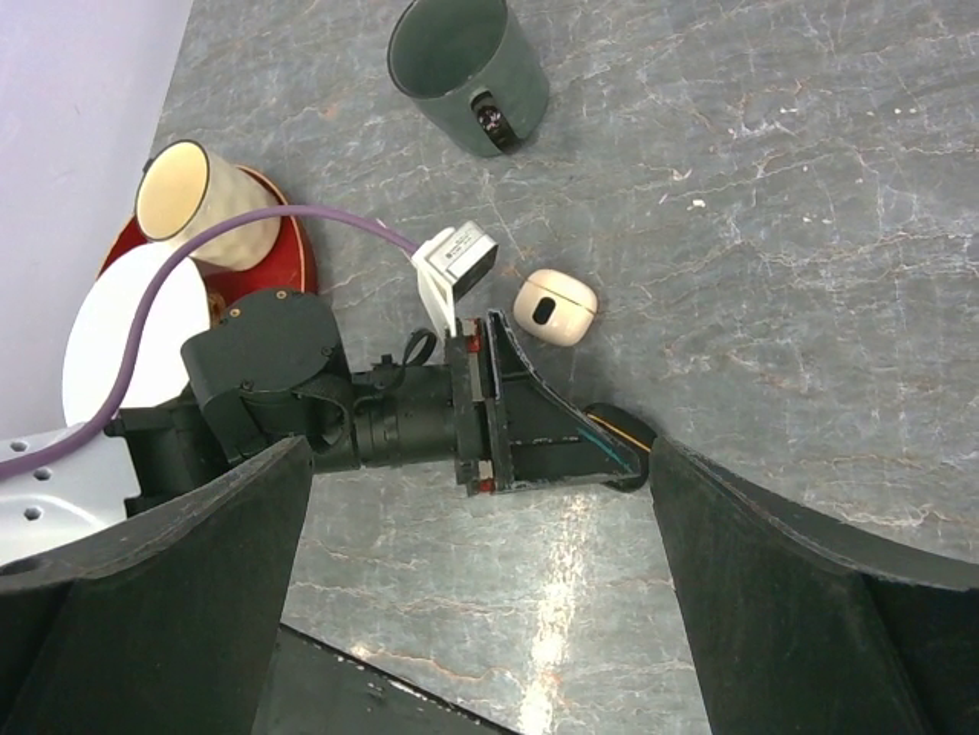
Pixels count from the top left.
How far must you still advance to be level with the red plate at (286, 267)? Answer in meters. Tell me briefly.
0.331 m or so.
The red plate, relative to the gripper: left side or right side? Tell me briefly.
left
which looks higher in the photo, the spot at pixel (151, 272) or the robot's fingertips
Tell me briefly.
The spot at pixel (151, 272) is higher in the photo.
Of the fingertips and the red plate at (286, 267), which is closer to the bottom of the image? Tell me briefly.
The fingertips are closer to the bottom edge than the red plate at (286, 267).
